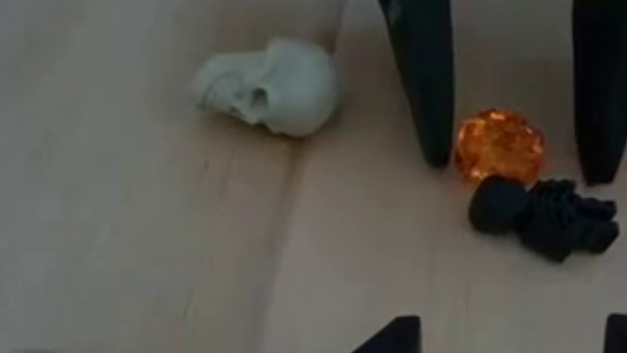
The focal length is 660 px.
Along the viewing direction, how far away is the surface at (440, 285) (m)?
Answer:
The camera is 0.144 metres from the surface at (440, 285).
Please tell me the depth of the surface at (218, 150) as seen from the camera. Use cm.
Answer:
The camera is 16.6 centimetres from the surface at (218, 150).
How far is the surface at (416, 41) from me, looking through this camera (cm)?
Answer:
Around 15.5 centimetres.
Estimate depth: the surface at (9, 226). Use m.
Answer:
It's roughly 0.151 metres from the lens.
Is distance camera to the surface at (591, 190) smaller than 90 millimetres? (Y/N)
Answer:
N
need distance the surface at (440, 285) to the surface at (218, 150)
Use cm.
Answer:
Estimated: 6.2 centimetres.
